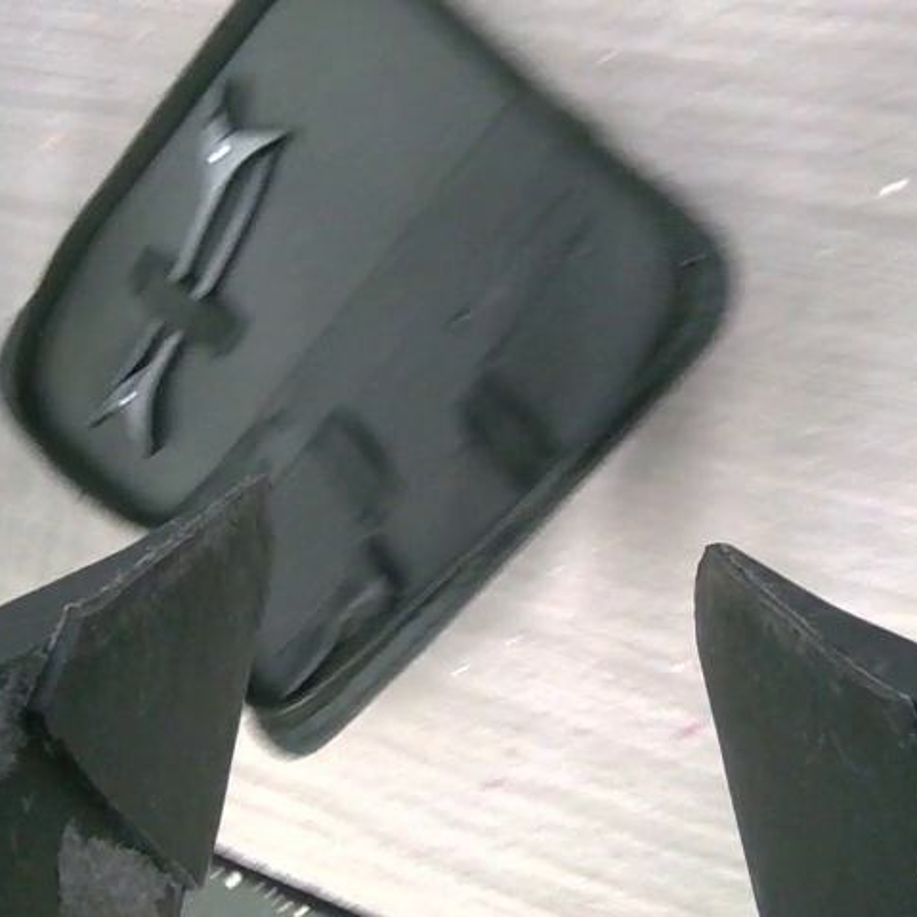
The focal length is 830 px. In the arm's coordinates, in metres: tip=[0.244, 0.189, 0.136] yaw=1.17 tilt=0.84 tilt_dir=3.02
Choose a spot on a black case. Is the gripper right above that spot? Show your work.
Black case: pixel (453, 306)
Where the gripper would land: (577, 491)
Offset right in the image ≈ -0.045 m
Offset up in the image ≈ 0.056 m
Image right, in the arm's axes = (cos(yaw), sin(yaw)) = (cos(1.17), sin(1.17)) = (0.390, 0.921)
Image up, in the arm's axes = (-sin(yaw), cos(yaw)) = (-0.921, 0.390)
Move = offset right * image right + offset up * image up = -0.045 * (0.390, 0.921) + 0.056 * (-0.921, 0.390) = (-0.069, -0.020) m
Target = tip + move = (0.244, 0.189) + (-0.069, -0.020) = (0.175, 0.169) m
Length of the move = sqrt((-0.069)^2 + (-0.020)^2) = 0.072 m
Lined up (within 0.02 m)? 0.072 >= 0.02, so no
